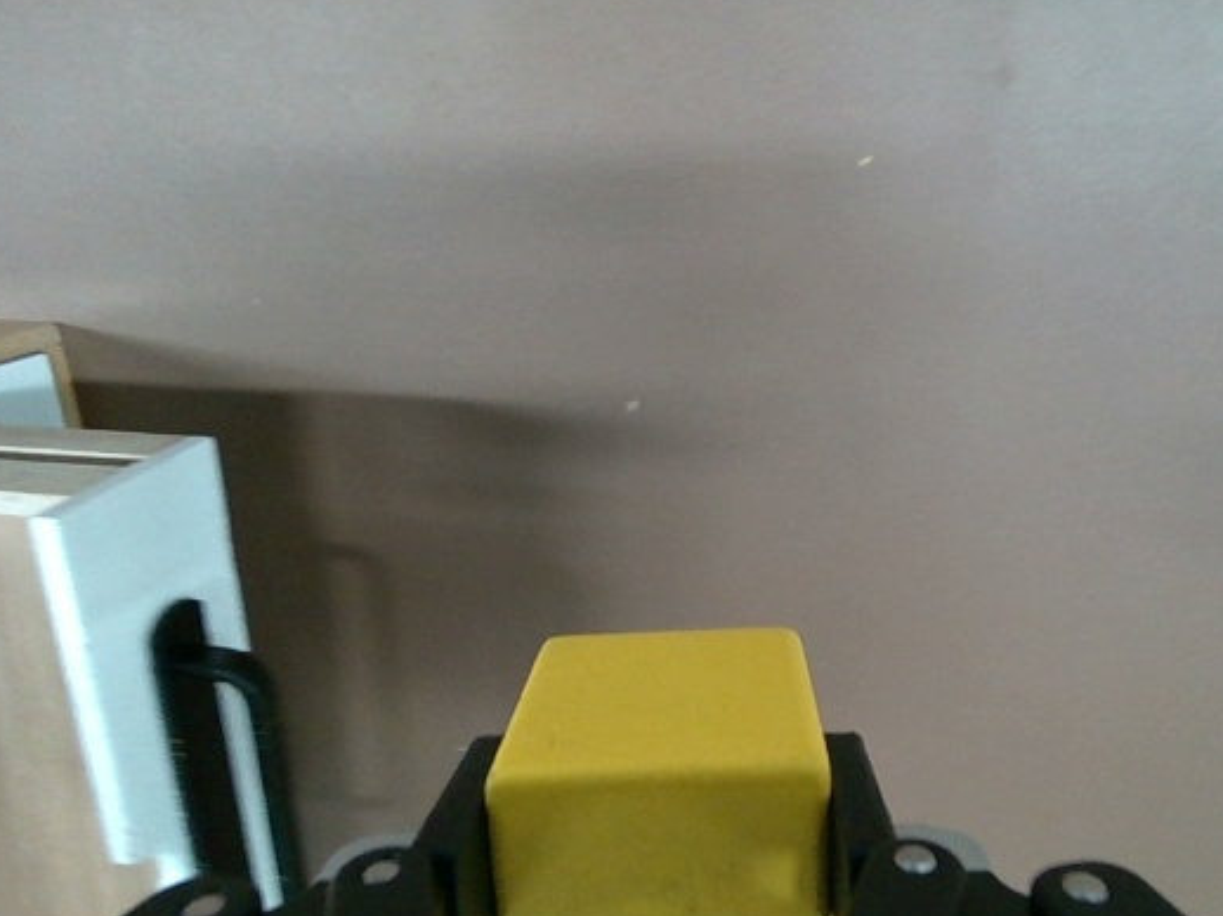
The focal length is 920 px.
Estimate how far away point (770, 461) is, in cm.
44.1
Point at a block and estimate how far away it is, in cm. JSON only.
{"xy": [657, 787], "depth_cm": 13.4}
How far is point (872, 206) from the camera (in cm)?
39.6
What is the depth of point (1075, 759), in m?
0.465
